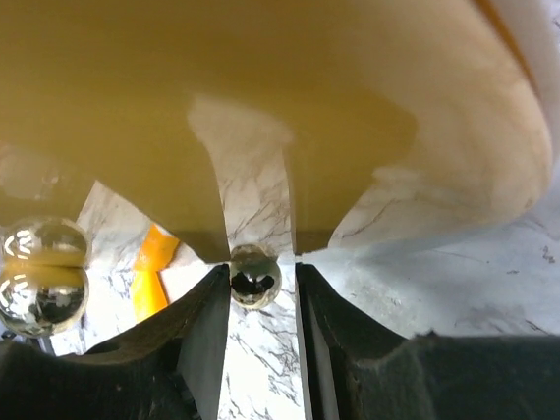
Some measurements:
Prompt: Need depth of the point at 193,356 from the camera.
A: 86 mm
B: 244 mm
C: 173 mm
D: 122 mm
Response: A

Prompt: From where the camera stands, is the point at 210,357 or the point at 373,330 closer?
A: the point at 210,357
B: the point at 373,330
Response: B

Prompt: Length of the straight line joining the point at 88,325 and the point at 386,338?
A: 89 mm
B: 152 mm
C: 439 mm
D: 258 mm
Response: C

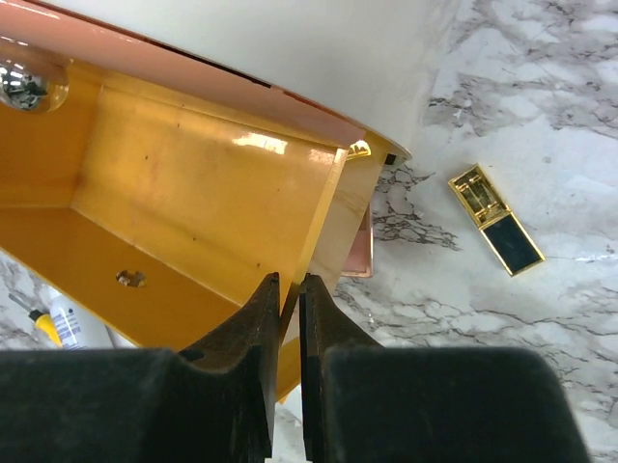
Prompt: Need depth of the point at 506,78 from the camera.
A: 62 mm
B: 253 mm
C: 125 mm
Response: B

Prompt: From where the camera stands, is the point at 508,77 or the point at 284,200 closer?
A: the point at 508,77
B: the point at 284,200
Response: B

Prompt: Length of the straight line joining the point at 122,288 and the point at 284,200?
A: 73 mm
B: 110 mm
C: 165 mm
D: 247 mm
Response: B

